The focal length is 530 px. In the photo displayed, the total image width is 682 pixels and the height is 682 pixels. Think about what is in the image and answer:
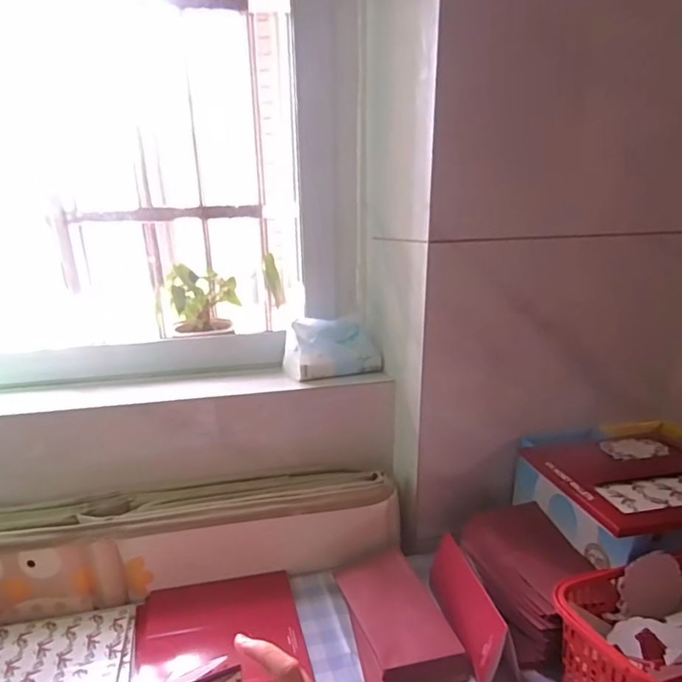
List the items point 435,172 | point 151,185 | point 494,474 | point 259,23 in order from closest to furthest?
point 435,172
point 494,474
point 151,185
point 259,23

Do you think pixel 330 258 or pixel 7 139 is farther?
pixel 7 139

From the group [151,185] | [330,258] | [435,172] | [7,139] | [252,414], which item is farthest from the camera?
[252,414]

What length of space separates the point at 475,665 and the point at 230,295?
2.334 ft

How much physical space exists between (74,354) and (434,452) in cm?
61.0

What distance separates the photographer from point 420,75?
0.652 metres

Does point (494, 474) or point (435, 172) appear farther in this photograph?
point (494, 474)

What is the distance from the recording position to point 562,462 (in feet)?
1.964

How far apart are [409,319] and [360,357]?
4.53 inches

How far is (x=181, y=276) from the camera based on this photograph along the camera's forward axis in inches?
38.27

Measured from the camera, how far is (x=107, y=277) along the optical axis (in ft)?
3.471

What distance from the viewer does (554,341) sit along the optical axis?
2.390ft

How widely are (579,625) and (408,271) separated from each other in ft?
1.451

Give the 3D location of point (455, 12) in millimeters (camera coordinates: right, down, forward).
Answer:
(112, -312, 617)

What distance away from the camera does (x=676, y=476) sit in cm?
55.8

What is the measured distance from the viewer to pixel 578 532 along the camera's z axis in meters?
0.601

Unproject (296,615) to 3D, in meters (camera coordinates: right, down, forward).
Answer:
(-0.053, 0.329, 0.581)

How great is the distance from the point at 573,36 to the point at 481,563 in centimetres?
66.8

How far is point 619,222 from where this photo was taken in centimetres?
87.7

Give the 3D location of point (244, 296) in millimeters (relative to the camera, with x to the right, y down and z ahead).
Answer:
(-199, -76, 1140)

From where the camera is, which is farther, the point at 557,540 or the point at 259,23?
the point at 259,23

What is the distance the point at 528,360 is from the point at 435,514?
0.797 ft

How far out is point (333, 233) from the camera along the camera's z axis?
852 millimetres
